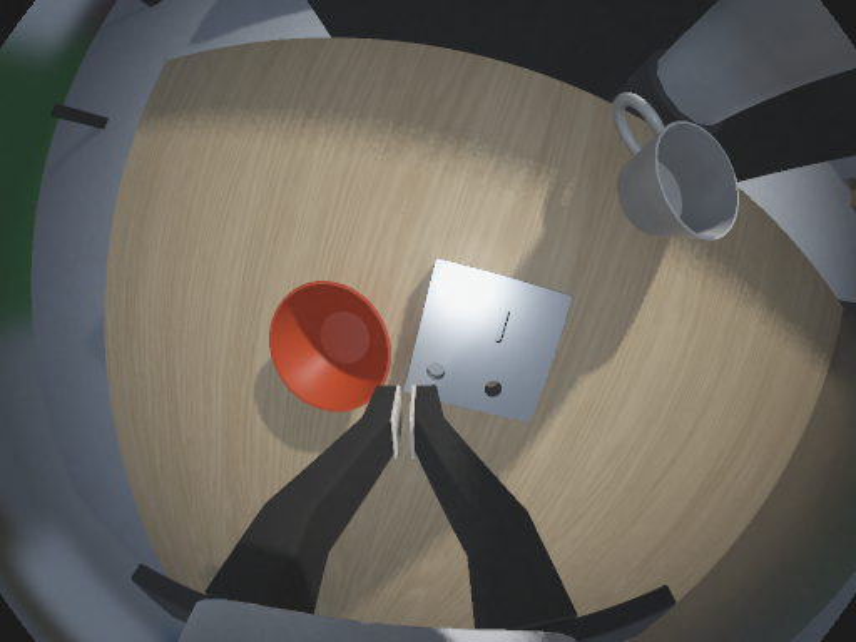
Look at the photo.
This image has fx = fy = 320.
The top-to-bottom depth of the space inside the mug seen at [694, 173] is 0.062 m.
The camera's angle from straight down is 11 degrees.
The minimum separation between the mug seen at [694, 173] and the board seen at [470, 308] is 0.079 m.
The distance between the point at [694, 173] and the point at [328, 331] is 0.316 m.
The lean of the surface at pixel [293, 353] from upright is 32 degrees.
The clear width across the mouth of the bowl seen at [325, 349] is 0.087 m.
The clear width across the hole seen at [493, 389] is 0.012 m.
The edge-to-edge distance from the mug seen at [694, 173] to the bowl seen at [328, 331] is 0.187 m.
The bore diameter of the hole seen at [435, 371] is 0.013 m.
